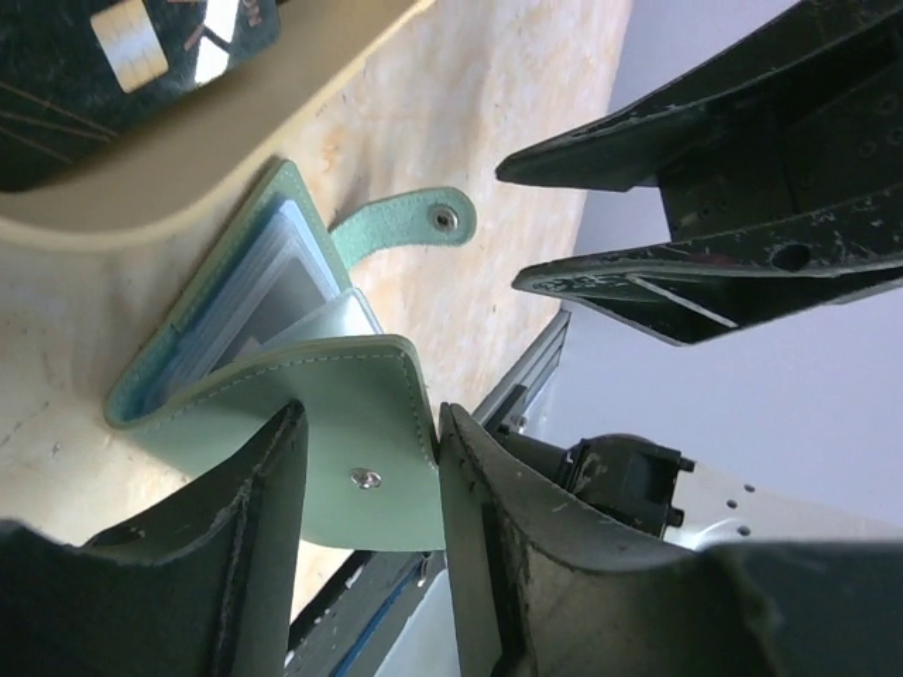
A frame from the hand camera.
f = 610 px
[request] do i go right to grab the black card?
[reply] Nope.
